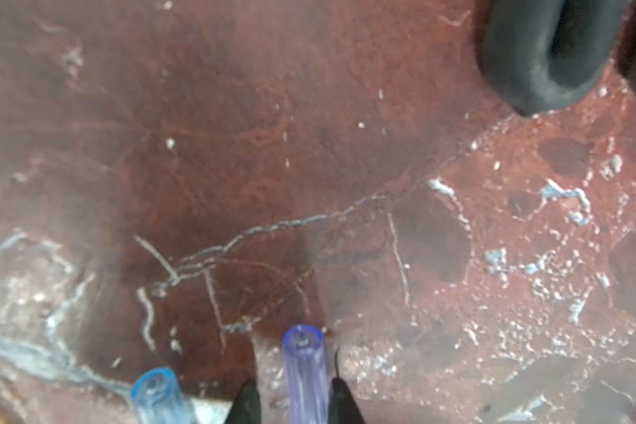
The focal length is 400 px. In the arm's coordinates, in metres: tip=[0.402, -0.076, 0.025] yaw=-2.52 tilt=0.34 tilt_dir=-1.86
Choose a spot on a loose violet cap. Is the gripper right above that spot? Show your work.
Loose violet cap: at (305, 419)
Where the gripper would land: (290, 388)
Error right in the image: about 0.003 m
Error up in the image: about -0.010 m
Image right, in the arm's axes = (cos(yaw), sin(yaw)) = (cos(-2.52), sin(-2.52)) = (-0.813, -0.582)
Image up, in the arm's axes = (-sin(yaw), cos(yaw)) = (0.582, -0.813)
Move = error right * image right + error up * image up = 0.003 * (-0.813, -0.582) + (-0.010) * (0.582, -0.813) = (-0.008, 0.006) m
New position = tip + move = (0.402, -0.076) + (-0.008, 0.006) = (0.394, -0.070) m
Distance to move = sqrt((-0.008)^2 + 0.006^2) = 0.010 m
Lined up (within 0.02 m)? 0.010 < 0.02, so yes
